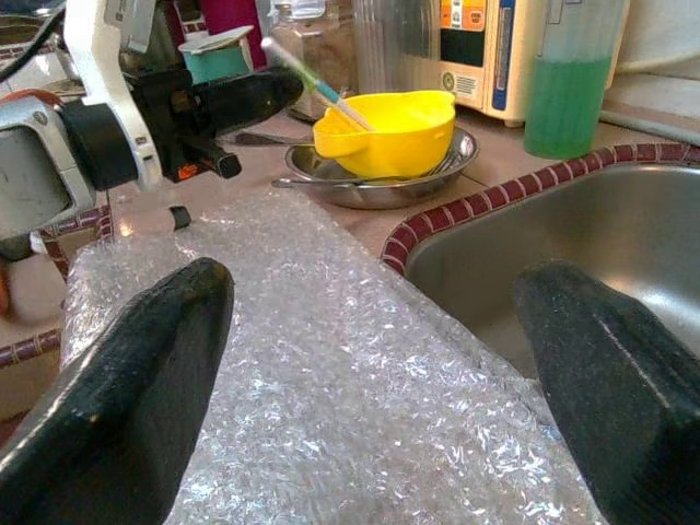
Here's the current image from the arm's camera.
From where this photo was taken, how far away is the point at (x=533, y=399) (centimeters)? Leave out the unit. 16
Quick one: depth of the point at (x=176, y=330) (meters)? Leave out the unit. 0.07
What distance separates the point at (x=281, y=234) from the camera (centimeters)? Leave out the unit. 29
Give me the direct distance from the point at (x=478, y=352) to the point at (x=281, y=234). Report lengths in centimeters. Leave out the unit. 15
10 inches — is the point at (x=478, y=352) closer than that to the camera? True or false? true
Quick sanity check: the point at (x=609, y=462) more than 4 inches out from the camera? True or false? false
